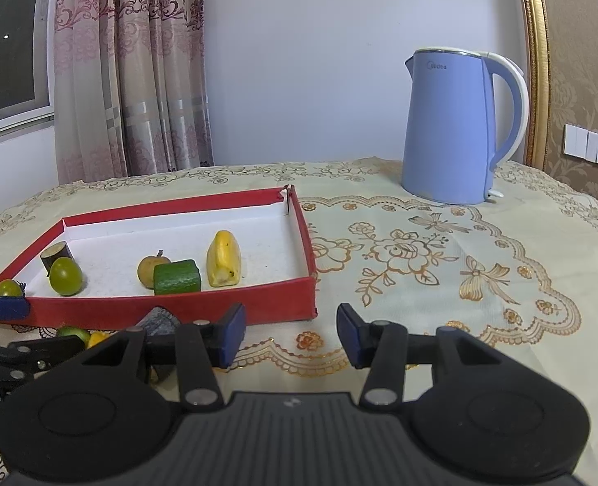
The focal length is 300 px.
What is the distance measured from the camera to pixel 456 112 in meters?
0.361

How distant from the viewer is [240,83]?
1.148 meters

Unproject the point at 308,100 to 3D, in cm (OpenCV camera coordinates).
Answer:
(3.9, -53.8, 106.9)

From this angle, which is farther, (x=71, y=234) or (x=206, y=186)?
(x=206, y=186)

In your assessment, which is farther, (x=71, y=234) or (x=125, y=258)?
(x=71, y=234)

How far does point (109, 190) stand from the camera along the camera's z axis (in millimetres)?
525

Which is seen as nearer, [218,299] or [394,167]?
[218,299]

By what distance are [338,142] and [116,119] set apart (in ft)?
2.603

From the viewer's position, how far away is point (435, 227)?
1.087 ft

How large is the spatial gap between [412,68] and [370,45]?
634 mm

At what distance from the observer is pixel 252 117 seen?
1.192 metres

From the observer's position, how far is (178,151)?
3.577ft

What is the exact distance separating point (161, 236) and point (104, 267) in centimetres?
8.0

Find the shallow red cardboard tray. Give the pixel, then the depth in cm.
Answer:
(172, 306), 18.2 cm

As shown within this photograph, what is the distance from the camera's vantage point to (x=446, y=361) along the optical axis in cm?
6.9

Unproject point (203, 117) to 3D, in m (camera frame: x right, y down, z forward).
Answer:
(-0.414, -0.542, 1.207)

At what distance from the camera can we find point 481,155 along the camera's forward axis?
1.237ft

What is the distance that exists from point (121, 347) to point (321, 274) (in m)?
0.200
